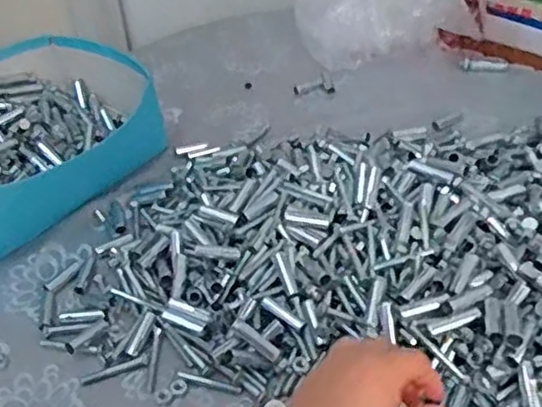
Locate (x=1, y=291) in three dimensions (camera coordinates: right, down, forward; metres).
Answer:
(-0.243, 0.079, 0.576)

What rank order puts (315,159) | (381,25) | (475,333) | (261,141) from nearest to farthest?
1. (475,333)
2. (315,159)
3. (261,141)
4. (381,25)

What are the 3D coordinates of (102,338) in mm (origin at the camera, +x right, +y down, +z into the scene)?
(-139, 112, 538)

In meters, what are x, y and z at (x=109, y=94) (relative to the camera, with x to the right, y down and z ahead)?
(-0.203, -0.137, 0.816)

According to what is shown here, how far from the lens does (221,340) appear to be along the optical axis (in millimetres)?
528

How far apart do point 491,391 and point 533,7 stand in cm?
58.1

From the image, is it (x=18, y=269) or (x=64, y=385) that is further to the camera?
(x=18, y=269)

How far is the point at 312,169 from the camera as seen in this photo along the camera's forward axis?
642 mm

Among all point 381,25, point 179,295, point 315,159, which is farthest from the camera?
point 381,25

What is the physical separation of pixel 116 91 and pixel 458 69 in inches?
17.18

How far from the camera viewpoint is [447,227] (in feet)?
1.91

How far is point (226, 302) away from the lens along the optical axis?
54.8 centimetres

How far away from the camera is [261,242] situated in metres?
0.58

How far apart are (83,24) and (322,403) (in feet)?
4.09

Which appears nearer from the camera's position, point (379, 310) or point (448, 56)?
point (379, 310)

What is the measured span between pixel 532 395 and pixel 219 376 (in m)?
0.22

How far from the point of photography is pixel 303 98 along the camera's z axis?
0.83 metres

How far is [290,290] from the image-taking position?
0.55 metres

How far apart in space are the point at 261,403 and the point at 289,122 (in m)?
0.39

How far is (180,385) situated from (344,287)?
0.16m

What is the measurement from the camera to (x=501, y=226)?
0.60 meters

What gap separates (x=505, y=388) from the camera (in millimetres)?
498

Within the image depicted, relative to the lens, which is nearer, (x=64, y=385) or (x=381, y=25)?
(x=64, y=385)
